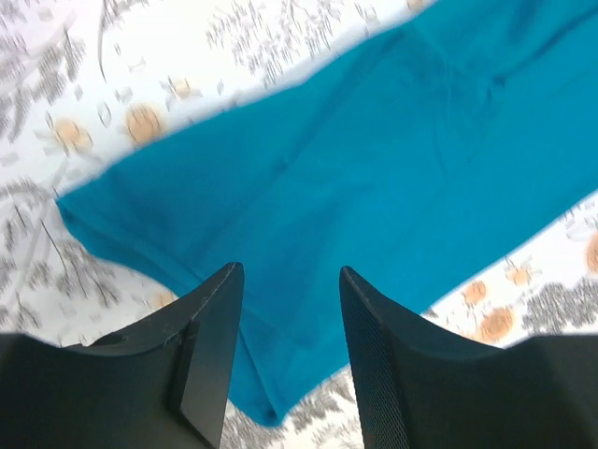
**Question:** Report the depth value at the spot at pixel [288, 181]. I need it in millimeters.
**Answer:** 208 millimeters

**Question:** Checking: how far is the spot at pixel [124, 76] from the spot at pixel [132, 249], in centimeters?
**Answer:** 9.2 centimeters

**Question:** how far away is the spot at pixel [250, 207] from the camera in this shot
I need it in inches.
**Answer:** 8.3 inches

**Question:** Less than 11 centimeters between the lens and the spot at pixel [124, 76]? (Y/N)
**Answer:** N

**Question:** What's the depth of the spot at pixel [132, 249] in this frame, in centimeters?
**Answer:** 20.5 centimeters

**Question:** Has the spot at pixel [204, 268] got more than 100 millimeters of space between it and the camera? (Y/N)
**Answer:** Y

